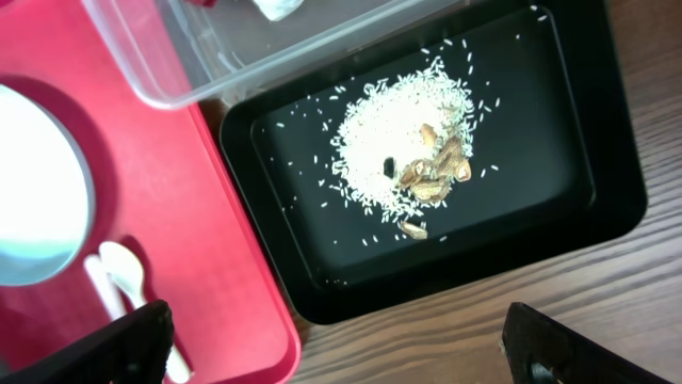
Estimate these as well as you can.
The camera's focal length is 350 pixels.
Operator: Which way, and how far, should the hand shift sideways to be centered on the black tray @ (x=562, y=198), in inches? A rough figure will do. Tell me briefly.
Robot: The off-center distance of the black tray @ (x=562, y=198) from the gripper centerline is 7 inches right.
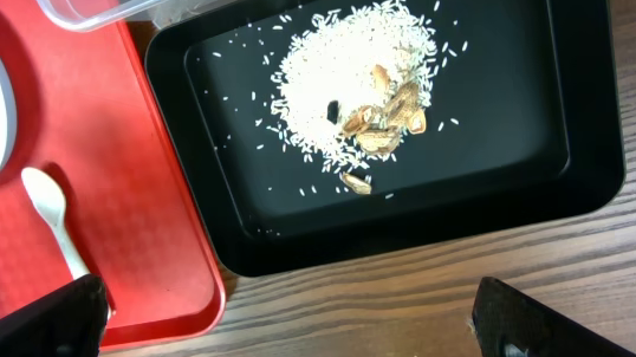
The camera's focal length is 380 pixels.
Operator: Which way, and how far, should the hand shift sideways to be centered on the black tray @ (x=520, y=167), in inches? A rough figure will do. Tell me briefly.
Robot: The off-center distance of the black tray @ (x=520, y=167) from the gripper centerline is 6 inches right.
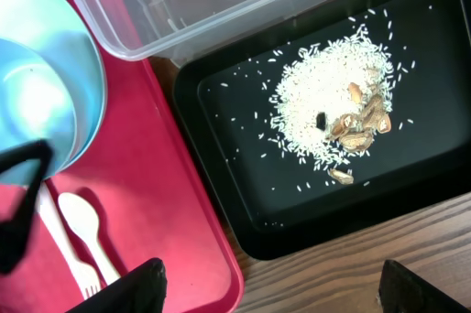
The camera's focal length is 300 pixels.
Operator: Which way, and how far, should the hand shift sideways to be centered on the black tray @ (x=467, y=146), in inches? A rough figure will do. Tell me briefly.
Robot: The off-center distance of the black tray @ (x=467, y=146) from the gripper centerline is 7 inches right.
